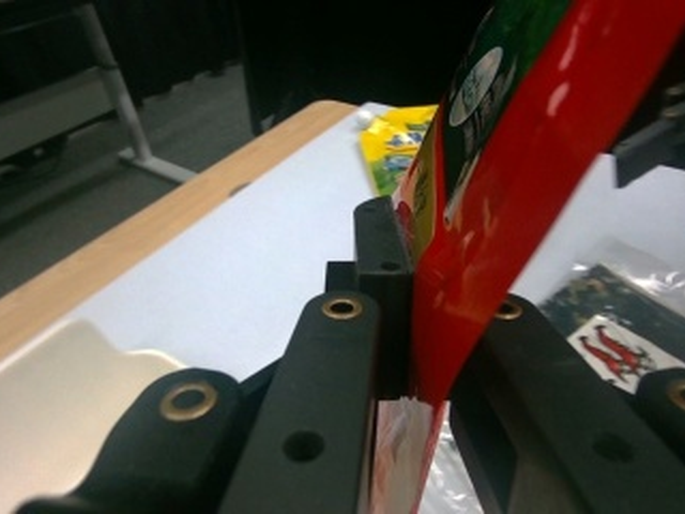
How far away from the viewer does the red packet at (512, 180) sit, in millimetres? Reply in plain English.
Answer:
In camera coordinates, the red packet at (512, 180) has a depth of 57 mm.
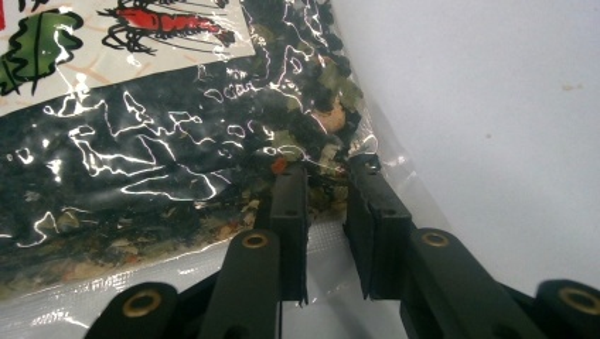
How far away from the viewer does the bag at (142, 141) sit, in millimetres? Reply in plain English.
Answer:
In camera coordinates, the bag at (142, 141) has a depth of 86 mm.
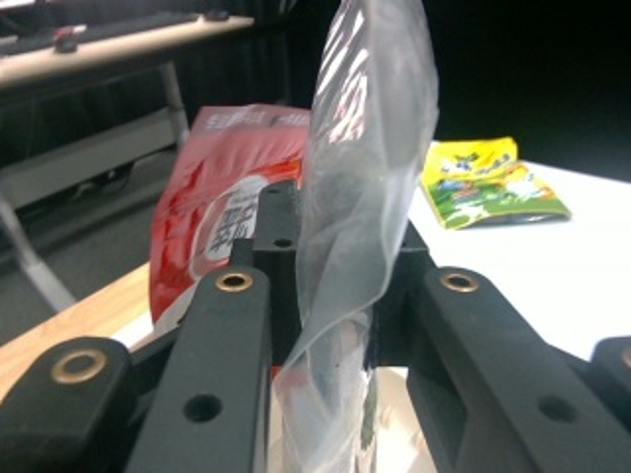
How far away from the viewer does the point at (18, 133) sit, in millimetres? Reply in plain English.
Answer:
In camera coordinates, the point at (18, 133) has a depth of 1635 mm.
